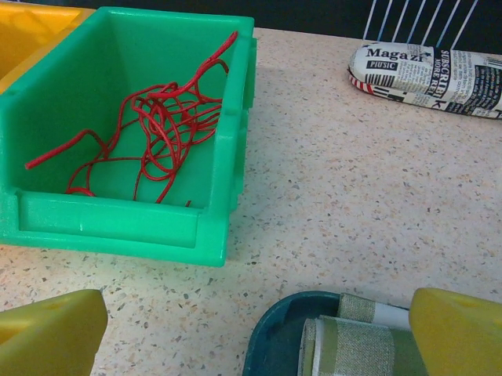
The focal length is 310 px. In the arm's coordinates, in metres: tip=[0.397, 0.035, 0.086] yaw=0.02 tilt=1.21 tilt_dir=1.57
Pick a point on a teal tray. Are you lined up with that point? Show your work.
Teal tray: at (286, 345)
Going straight down, the gripper lands at: (249, 358)
Gap right in the picture ≈ 0.018 m
Gap up in the picture ≈ 0.010 m
Picture right, in the arm's axes = (cos(yaw), sin(yaw)) = (cos(0.02), sin(0.02)) = (1.000, 0.020)
Picture up, in the arm's axes = (-sin(yaw), cos(yaw)) = (-0.020, 1.000)
Move = gap right * picture right + gap up * picture up = 0.018 * (1.000, 0.020) + 0.010 * (-0.020, 1.000) = (0.018, 0.010) m
Target = tip + move = (0.397, 0.035) + (0.018, 0.010) = (0.415, 0.045) m
Length of the move = sqrt(0.018^2 + 0.010^2) = 0.021 m
Lined up (within 0.02 m)? 0.021 >= 0.02, so no
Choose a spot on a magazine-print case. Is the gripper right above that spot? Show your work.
Magazine-print case: at (431, 70)
Going straight down, the gripper lands at: (249, 358)
Gap right in the picture ≈ 0.164 m
Gap up in the picture ≈ 0.234 m
Picture right, in the arm's axes = (cos(yaw), sin(yaw)) = (cos(0.02), sin(0.02)) = (1.000, 0.020)
Picture up, in the arm's axes = (-sin(yaw), cos(yaw)) = (-0.020, 1.000)
Move = gap right * picture right + gap up * picture up = 0.164 * (1.000, 0.020) + 0.234 * (-0.020, 1.000) = (0.159, 0.237) m
Target = tip + move = (0.397, 0.035) + (0.159, 0.237) = (0.556, 0.272) m
Length of the move = sqrt(0.159^2 + 0.237^2) = 0.285 m
Lined up (within 0.02 m)? 0.285 >= 0.02, so no
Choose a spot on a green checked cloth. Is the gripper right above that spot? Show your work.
Green checked cloth: at (353, 348)
Going straight down, the gripper lands at: (249, 358)
Gap right in the picture ≈ 0.045 m
Gap up in the picture ≈ 0.003 m
Picture right, in the arm's axes = (cos(yaw), sin(yaw)) = (cos(0.02), sin(0.02)) = (1.000, 0.020)
Picture up, in the arm's axes = (-sin(yaw), cos(yaw)) = (-0.020, 1.000)
Move = gap right * picture right + gap up * picture up = 0.045 * (1.000, 0.020) + 0.003 * (-0.020, 1.000) = (0.045, 0.004) m
Target = tip + move = (0.397, 0.035) + (0.045, 0.004) = (0.442, 0.039) m
Length of the move = sqrt(0.045^2 + 0.004^2) = 0.045 m
Lined up (within 0.02 m)? 0.045 >= 0.02, so no
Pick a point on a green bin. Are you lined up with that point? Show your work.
Green bin: at (118, 223)
Going straight down, the gripper lands at: (249, 358)
Gap right in the picture ≈ -0.067 m
Gap up in the picture ≈ 0.053 m
Picture right, in the arm's axes = (cos(yaw), sin(yaw)) = (cos(0.02), sin(0.02)) = (1.000, 0.020)
Picture up, in the arm's axes = (-sin(yaw), cos(yaw)) = (-0.020, 1.000)
Move = gap right * picture right + gap up * picture up = -0.067 * (1.000, 0.020) + 0.053 * (-0.020, 1.000) = (-0.068, 0.052) m
Target = tip + move = (0.397, 0.035) + (-0.068, 0.052) = (0.329, 0.087) m
Length of the move = sqrt((-0.068)^2 + 0.052^2) = 0.086 m
Lined up (within 0.02 m)? 0.086 >= 0.02, so no
